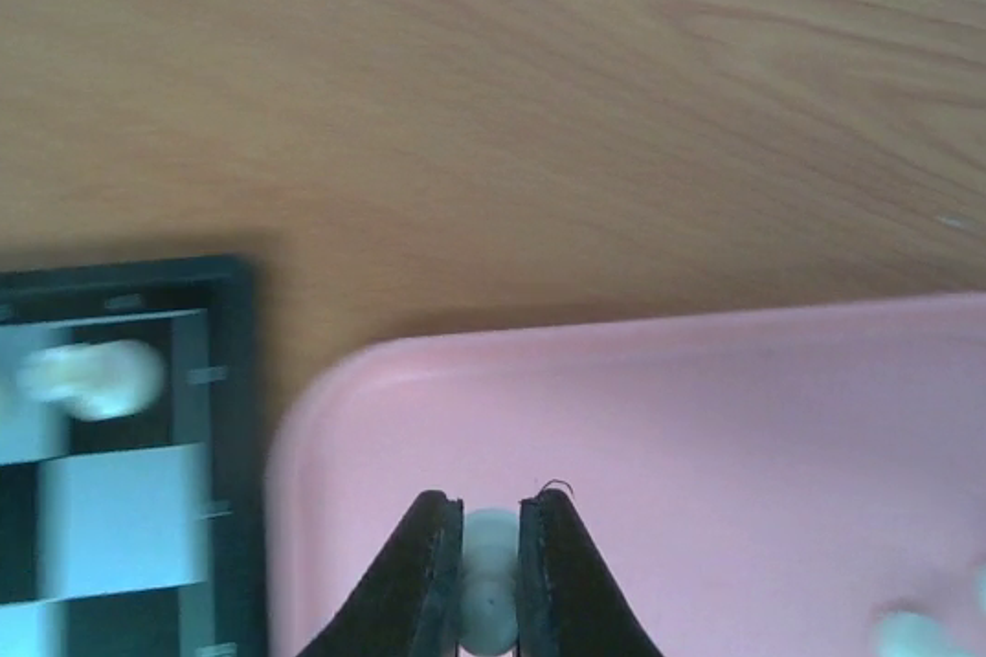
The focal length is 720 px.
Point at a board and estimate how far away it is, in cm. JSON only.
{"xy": [79, 558], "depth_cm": 16.4}
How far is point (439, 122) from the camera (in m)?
0.21
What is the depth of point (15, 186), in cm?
19.8
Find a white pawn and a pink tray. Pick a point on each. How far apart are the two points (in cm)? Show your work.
White pawn: at (917, 650), depth ≈ 18.1 cm
Pink tray: at (830, 461), depth ≈ 19.3 cm
Gap in the image plane ≈ 4.8 cm
Depth gap = 19.3 - 18.1 = 1.2 cm
Total distance = √(gap in the image plane² + depth gap²) = √(4.8² + 1.2²) = 4.9 cm
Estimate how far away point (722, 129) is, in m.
0.21
